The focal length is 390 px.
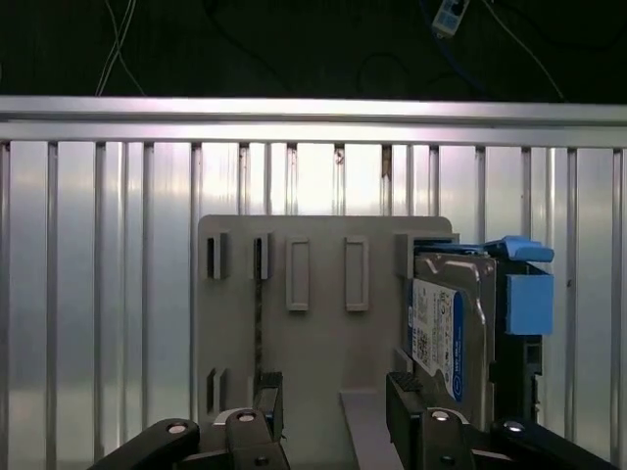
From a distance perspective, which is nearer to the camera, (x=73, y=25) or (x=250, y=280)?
(x=250, y=280)

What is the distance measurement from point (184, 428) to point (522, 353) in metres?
0.144

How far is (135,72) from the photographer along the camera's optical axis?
114.9 cm

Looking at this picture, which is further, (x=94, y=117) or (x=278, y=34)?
(x=278, y=34)

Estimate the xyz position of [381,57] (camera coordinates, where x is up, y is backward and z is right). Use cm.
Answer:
(54.0, -114.7, 20.9)

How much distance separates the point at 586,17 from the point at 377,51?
2.106 ft

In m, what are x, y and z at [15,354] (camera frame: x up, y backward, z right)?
(-0.096, -0.318, -0.245)

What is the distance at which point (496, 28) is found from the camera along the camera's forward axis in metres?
1.152

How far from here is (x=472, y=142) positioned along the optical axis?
0.327 m

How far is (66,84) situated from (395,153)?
121.3 centimetres

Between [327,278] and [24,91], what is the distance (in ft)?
4.240

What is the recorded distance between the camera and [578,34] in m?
1.160

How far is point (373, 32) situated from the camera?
114.5 centimetres

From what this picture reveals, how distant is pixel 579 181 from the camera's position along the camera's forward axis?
12.92 inches

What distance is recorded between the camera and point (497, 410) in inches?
6.73

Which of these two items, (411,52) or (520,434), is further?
(411,52)

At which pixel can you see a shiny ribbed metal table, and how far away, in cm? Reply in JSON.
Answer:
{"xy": [99, 295], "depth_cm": 32.1}

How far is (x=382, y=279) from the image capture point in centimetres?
31.6

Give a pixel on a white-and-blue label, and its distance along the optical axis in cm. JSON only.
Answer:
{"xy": [450, 334], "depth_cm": 21.6}
